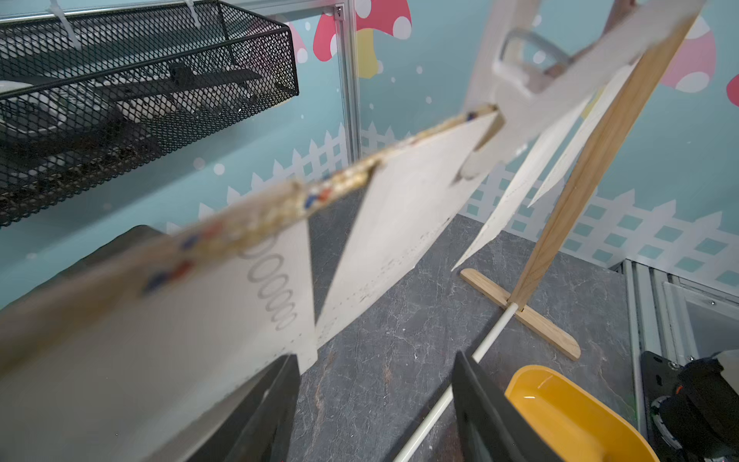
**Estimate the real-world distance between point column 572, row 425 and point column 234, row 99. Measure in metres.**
~0.607 m.

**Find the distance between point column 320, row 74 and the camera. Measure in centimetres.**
~63.3 cm.

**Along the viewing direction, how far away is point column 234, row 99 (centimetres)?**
~31.7 cm.

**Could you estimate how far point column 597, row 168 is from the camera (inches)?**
~10.9 in.

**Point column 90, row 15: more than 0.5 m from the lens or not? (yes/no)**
No.

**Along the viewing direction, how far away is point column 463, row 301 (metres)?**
~0.509 m.

